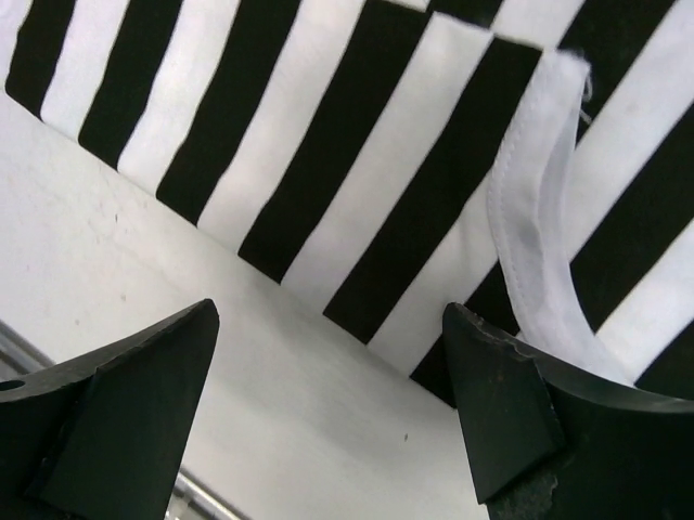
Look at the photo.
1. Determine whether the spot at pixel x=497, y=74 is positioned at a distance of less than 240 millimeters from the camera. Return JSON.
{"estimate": true}
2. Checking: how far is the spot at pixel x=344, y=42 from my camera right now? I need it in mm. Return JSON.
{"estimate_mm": 133}
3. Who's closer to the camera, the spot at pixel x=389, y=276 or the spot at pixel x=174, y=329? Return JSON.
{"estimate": "spot at pixel x=174, y=329"}
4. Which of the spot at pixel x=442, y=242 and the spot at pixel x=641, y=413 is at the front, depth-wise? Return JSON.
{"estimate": "spot at pixel x=641, y=413"}
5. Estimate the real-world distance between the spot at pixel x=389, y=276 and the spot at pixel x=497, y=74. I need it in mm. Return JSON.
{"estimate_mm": 73}
